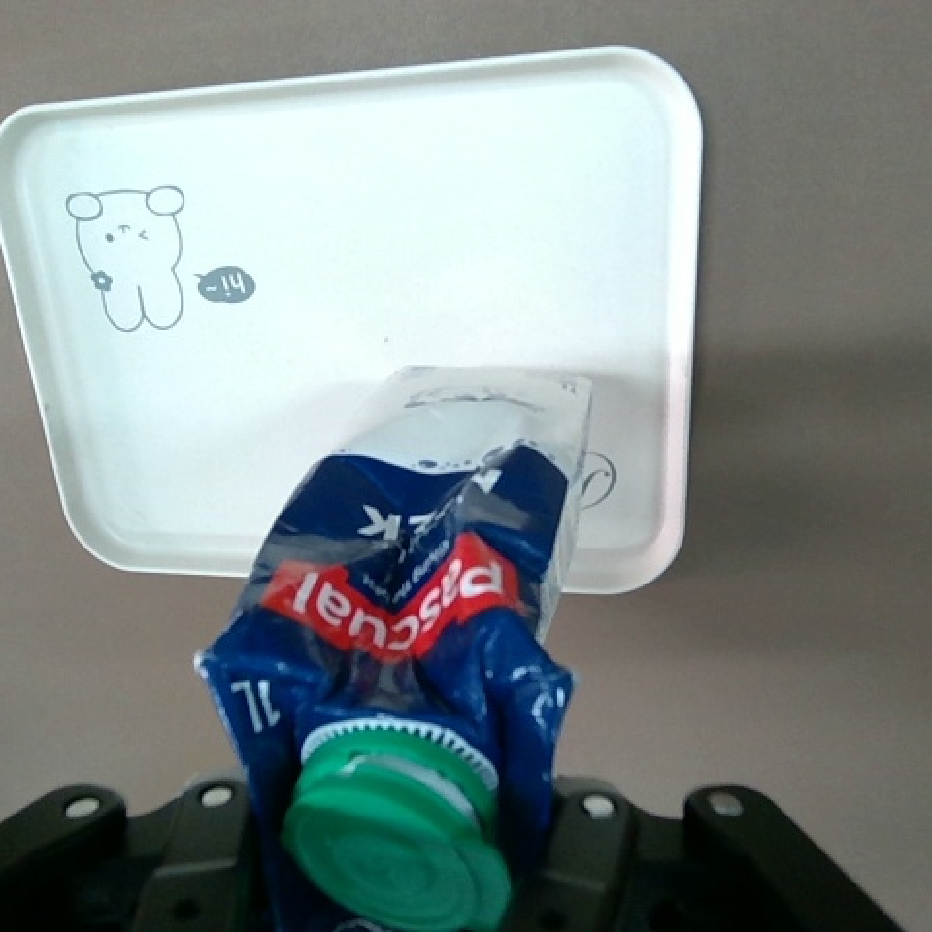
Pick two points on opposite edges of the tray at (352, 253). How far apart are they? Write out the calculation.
Real size ~ 31.2 cm
Edges: (18, 320), (694, 320)
Size in pixels = 694 - 18 = 676 px
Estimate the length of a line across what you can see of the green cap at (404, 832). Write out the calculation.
Real size ~ 3.4 cm
Edges: (296, 789), (509, 874)
Size in pixels = sqrt((509 - 296)**2 + (874 - 789)**2) = 229 px
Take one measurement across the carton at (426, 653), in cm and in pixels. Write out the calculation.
Real size ~ 5.4 cm
Edges: (216, 639), (557, 662)
Size in pixels = sqrt((557 - 216)**2 + (662 - 639)**2) = 342 px
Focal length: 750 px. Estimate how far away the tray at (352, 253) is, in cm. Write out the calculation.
Distance from the camera = focal length * real size / size in pixels = 750 * 31.2 / 676 = 34.6 cm
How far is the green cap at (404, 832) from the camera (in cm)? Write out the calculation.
Distance from the camera = focal length * real size / size in pixels = 750 * 3.4 / 229 = 11.1 cm
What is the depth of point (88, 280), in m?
0.354
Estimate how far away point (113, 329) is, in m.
0.360
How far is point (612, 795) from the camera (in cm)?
12.0
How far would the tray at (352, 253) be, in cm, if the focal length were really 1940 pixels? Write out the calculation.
Distance from the camera = focal length * real size / size in pixels = 1940 * 31.2 / 676 = 89.5 cm
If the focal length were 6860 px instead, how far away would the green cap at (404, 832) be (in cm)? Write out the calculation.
Distance from the camera = focal length * real size / size in pixels = 6860 * 3.4 / 229 = 101.9 cm
